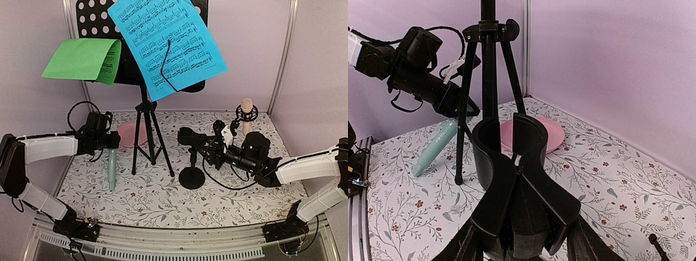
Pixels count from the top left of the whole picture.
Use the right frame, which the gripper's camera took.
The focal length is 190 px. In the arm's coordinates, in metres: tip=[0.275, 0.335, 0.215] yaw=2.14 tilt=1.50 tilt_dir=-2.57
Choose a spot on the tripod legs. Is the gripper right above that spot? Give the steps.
Tripod legs: at (463, 109)
Going straight down, the gripper lands at: (524, 224)
Offset right in the image ≈ -0.093 m
Offset up in the image ≈ 0.207 m
Image right, in the arm's axes = (cos(yaw), sin(yaw)) = (cos(2.14), sin(2.14)) = (-0.539, 0.842)
Image up, in the arm's axes = (-sin(yaw), cos(yaw)) = (-0.842, -0.539)
Move = offset right × image right + offset up × image up = -0.093 × (-0.539, 0.842) + 0.207 × (-0.842, -0.539) = (-0.124, -0.190) m
Target = tip + move = (0.275, 0.335) + (-0.124, -0.190) = (0.151, 0.145) m
Distance to move = √((-0.124)² + (-0.190)²) = 0.227 m
Lined up (within 0.02 m)? 0.227 ≥ 0.02, so no
